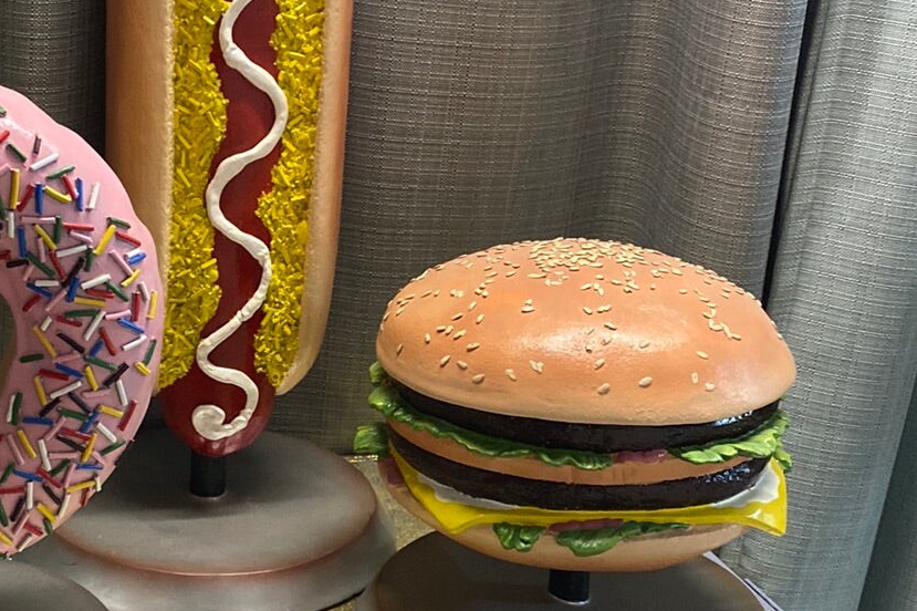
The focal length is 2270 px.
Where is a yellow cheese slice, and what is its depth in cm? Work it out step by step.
Pixel: (721, 514)
Endpoints: (409, 488), (782, 510)
Span in pixels = sqrt((782 - 409)^2 + (510 - 488)^2) = 374 px
True span: about 23.8 cm
Distance = focal length * true span / span in pixels = 2270 * 23.8 / 374 = 144.5 cm
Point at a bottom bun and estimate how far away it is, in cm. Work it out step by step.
Pixel: (562, 556)
Endpoints: (389, 490), (738, 537)
Span in pixels = sqrt((738 - 389)^2 + (537 - 490)^2) = 352 px
True span: about 22.2 cm
Distance = focal length * true span / span in pixels = 2270 * 22.2 / 352 = 143.2 cm
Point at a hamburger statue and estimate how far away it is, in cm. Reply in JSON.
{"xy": [587, 469], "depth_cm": 140.1}
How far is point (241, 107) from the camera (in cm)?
156.2
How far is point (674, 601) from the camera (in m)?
1.552
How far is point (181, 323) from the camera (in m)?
1.588
